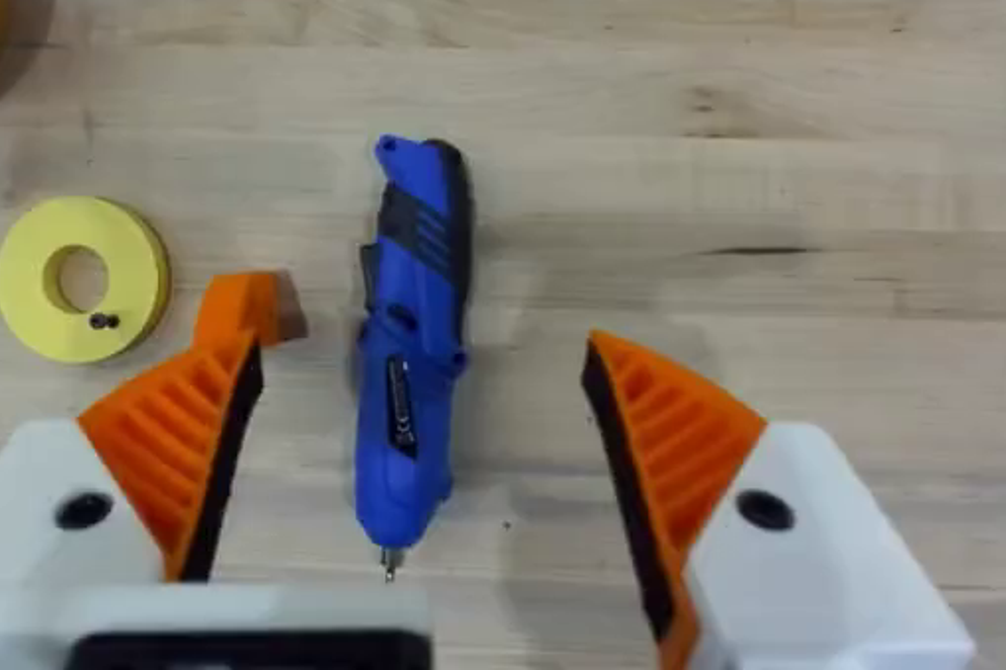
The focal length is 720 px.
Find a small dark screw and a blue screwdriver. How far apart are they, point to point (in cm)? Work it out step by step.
Small dark screw: at (103, 321), depth ≈ 36.8 cm
Blue screwdriver: at (416, 261), depth ≈ 34.8 cm
Difference across the image ≈ 16.1 cm
Depth difference = 36.8 - 34.8 = 2.0 cm
Distance = √(difference across the image² + depth difference²) = √(16.1² + 2.0²) = 16.2 cm
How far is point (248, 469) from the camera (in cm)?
39.5
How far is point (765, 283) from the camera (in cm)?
37.7
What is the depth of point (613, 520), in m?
0.385
